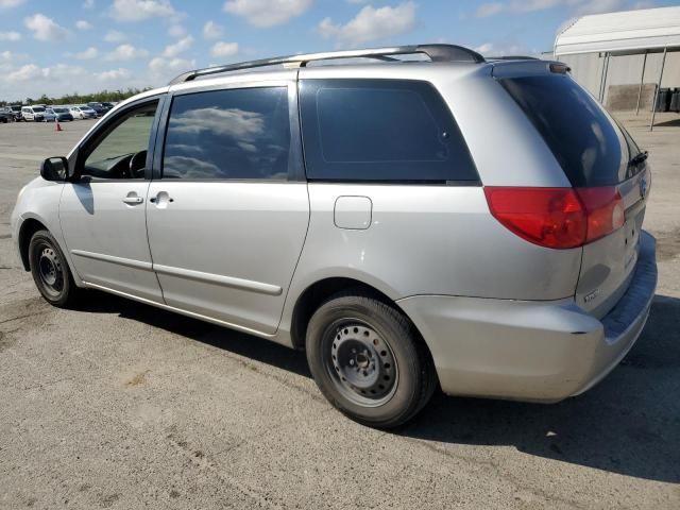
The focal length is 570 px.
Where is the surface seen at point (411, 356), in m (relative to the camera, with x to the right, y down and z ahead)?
(0.34, 0.48, 2.70)

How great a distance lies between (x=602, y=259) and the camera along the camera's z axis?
253 cm

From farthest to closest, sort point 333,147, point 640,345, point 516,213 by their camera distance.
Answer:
point 640,345
point 333,147
point 516,213

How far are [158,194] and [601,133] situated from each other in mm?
2606

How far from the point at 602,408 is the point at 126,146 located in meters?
6.41

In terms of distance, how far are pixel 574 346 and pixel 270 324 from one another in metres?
1.66

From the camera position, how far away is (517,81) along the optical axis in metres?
2.64

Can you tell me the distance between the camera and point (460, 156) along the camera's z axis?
2.52 m

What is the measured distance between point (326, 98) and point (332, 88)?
0.06m

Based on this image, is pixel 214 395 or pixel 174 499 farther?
pixel 214 395

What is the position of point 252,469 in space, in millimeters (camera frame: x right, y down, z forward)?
(-416, 1017, 2703)

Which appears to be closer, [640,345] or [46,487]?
[46,487]

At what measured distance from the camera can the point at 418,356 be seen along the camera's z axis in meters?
2.70

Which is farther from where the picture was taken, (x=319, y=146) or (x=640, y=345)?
(x=640, y=345)

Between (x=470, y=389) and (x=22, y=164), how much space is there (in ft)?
59.6

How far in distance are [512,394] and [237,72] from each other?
2.43 metres

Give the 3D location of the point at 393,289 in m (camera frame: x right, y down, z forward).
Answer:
(0.25, 0.16, 2.63)

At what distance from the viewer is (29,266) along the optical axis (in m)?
5.07

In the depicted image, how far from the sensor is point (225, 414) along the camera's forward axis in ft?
10.4

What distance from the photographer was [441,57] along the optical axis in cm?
279

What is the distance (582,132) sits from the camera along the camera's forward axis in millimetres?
2668

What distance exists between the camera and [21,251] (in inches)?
198

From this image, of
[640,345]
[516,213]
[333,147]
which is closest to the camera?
[516,213]
